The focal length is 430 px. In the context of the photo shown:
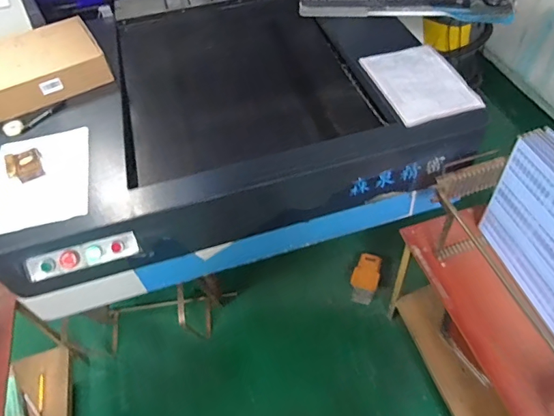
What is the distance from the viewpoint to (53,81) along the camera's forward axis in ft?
3.930

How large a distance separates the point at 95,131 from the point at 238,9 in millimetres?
748

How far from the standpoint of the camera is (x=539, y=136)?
0.936 metres

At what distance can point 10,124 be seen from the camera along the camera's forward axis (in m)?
1.152

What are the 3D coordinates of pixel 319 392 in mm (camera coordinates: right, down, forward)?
(149, 632, 1463)

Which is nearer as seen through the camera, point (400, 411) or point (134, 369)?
point (400, 411)

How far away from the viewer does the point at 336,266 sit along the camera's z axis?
177.9 cm

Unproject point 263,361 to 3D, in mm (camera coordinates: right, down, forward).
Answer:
(-45, 560, 1576)

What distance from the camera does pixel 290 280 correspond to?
1782 mm

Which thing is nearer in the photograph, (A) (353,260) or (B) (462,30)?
(A) (353,260)

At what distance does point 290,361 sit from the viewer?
1.567 m

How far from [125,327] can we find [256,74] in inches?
42.55

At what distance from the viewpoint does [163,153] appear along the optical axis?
110.9 centimetres

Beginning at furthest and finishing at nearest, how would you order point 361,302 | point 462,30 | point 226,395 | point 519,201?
point 462,30
point 361,302
point 226,395
point 519,201

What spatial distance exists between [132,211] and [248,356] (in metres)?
0.810

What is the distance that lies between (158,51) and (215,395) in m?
1.168

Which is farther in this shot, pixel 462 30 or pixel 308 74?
pixel 462 30

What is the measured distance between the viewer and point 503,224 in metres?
1.071

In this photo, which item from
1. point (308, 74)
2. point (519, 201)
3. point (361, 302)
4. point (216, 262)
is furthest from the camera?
point (361, 302)

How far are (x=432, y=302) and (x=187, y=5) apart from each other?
1360mm

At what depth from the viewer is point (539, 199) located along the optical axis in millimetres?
926

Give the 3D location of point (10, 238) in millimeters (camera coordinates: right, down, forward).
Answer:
(-558, 63, 940)

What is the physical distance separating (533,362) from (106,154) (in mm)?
1127
